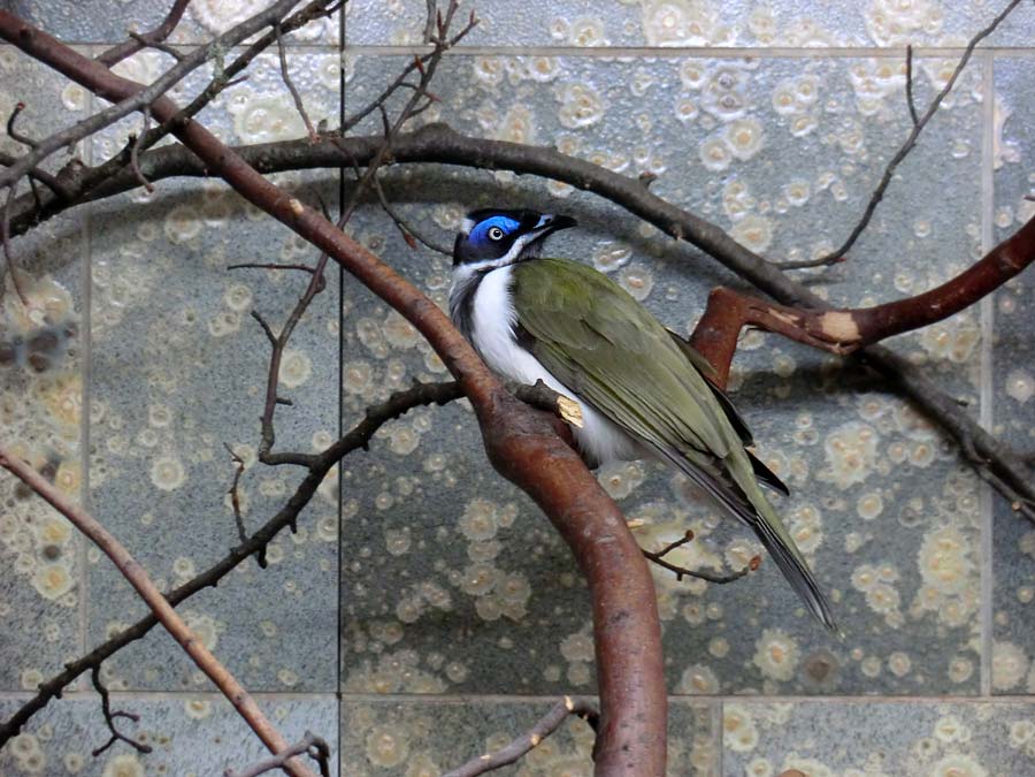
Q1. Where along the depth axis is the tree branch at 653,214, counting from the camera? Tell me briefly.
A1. Estimated at 37.4 inches.

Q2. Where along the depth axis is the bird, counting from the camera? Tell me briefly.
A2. Estimated at 34.4 inches.

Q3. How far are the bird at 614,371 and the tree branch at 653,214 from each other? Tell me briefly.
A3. Estimated: 4.6 inches.

